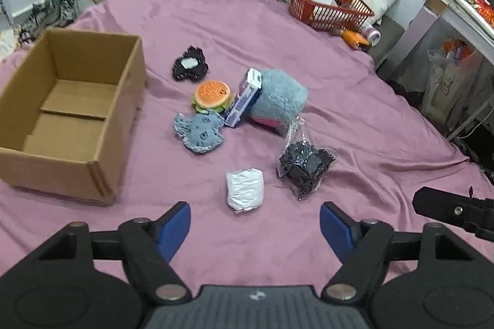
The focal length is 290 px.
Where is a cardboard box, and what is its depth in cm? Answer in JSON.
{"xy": [63, 119], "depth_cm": 34.0}
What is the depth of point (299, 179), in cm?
36.2
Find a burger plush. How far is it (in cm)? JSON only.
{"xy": [211, 96], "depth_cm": 39.8}
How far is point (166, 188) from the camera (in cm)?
32.9
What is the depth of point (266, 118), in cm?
38.4
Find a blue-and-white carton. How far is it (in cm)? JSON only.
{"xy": [244, 103], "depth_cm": 37.8}
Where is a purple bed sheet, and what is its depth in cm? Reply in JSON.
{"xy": [298, 40], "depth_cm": 57.3}
